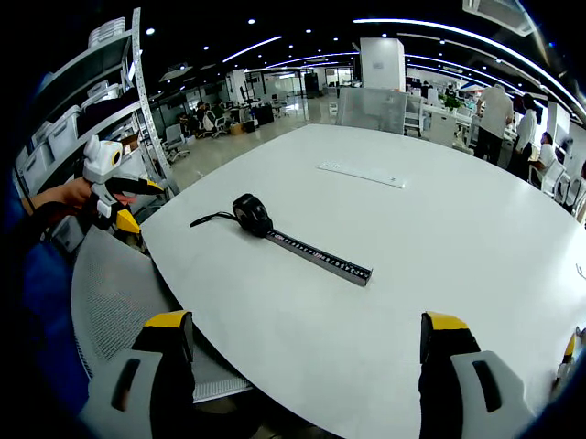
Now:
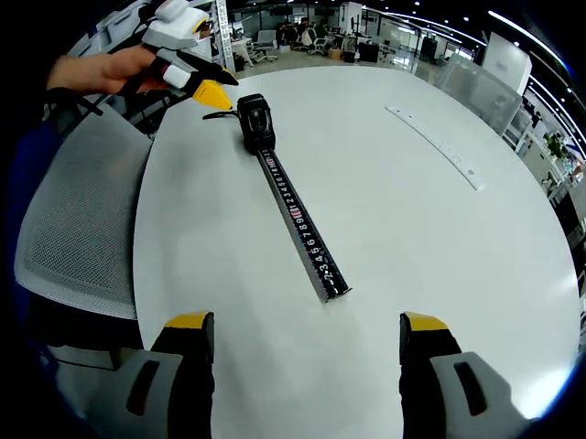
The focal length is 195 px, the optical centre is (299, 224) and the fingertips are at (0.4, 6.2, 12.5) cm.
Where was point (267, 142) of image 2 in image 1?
[268, 225]
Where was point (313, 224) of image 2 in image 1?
[331, 255]
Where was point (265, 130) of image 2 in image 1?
[265, 217]
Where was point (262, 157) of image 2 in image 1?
[271, 237]
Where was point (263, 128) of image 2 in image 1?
[264, 217]
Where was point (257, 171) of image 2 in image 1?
[273, 246]
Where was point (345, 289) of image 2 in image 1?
[369, 272]
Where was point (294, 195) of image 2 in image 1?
[309, 247]
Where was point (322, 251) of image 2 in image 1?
[346, 264]
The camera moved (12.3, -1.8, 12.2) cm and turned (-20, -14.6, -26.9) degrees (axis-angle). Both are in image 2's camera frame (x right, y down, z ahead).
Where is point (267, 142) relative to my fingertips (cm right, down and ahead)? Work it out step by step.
Same point in image 1: (268, 225)
Lens distortion: small
With the camera's turn undone = (268, 225) rotated by (20, 14.6, 26.9) degrees = (336, 153)
Parallax in x = 336 - 267 = 69 px
Pixels from centre = 336 - 299 = 37 px
Depth = (focal length * move right - pixels from centre * move ahead) / parallax = (195 * 12.3 - 37 * 12.2) / 69 = (2398.5 - 451.4) / 69 = 1947.1 / 69 = 28.2 cm
Right of the camera ~ -5.0 cm
Down from the camera ~ -12.8 cm
Offset = (right, down, depth) - fingertips = (-5.0, -12.8, 28.2) - (0.4, 6.2, 12.5) = (-5.4, -19.0, 15.7) cm
Would closing now pinch that exact spot? no
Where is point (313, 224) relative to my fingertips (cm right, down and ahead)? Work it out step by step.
Same point in image 1: (331, 255)
Lens distortion: small
With the camera's turn undone = (331, 255) rotated by (20, 14.6, 26.9) degrees = (381, 212)
Parallax in x = 381 - 313 = 68 px
Pixels from centre = 381 - 299 = 82 px
Depth = (focal length * move right - pixels from centre * move ahead) / parallax = (195 * 12.3 - 82 * 12.2) / 68 = (2398.5 - 1000.4) / 68 = 1398.1 / 68 = 20.6 cm
Right of the camera = (x - centre x) * depth / focal length = (313 - 299) * 20.6 / 195 = 1.5 cm
Down from the camera = (y - centre y) * depth / focal length = (224 - 224) * 20.6 / 195 = 0.0 cm
Offset = (right, down, depth) - fingertips = (1.5, 0.0, 20.6) - (0.4, 6.2, 12.5) = (1.1, -6.2, 8.1) cm
Would closing now pinch that exact spot? no
